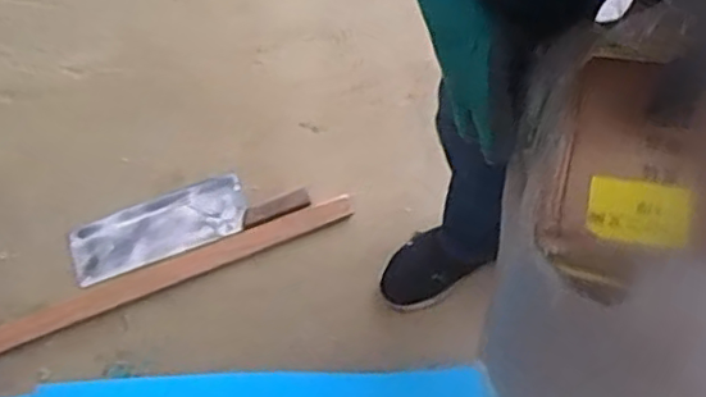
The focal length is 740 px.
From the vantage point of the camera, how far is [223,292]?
1.243m

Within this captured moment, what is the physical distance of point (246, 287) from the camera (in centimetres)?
124.2

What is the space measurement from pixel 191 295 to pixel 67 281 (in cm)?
22.7

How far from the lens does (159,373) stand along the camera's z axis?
1202 mm

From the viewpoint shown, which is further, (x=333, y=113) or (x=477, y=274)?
(x=333, y=113)

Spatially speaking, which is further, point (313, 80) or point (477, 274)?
point (313, 80)

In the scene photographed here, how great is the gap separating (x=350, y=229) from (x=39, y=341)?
1.708ft

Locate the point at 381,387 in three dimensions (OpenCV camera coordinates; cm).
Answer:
(4.7, 28.7, 112.4)

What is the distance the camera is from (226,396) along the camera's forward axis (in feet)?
3.828

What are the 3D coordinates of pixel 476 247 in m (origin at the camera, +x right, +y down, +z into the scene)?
(0.202, 0.079, 1.179)

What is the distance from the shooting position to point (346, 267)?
124.4 cm

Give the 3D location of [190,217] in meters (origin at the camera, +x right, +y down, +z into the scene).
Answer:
(-0.269, 0.031, 1.282)

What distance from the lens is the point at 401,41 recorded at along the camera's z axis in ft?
4.243

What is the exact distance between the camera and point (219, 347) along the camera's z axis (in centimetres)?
121.0

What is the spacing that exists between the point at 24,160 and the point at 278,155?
43.4 centimetres

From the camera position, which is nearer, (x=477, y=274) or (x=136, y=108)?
(x=477, y=274)

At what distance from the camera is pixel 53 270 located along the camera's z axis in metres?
1.304

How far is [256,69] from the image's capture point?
1.321m

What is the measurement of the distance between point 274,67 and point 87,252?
445mm

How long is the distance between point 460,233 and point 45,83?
0.773m

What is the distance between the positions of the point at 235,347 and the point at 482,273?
414 millimetres
